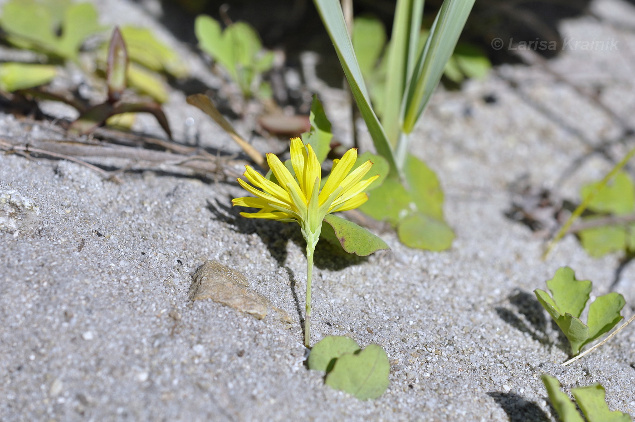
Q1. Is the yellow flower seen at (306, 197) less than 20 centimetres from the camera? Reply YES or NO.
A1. YES.

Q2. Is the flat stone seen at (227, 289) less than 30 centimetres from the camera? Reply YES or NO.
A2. YES.

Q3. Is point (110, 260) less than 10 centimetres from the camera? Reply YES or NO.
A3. NO.

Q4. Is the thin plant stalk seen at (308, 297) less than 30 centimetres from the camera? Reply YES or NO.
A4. YES.

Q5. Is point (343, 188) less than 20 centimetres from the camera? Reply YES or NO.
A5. YES.

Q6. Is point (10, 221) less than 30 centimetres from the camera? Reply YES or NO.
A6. YES.

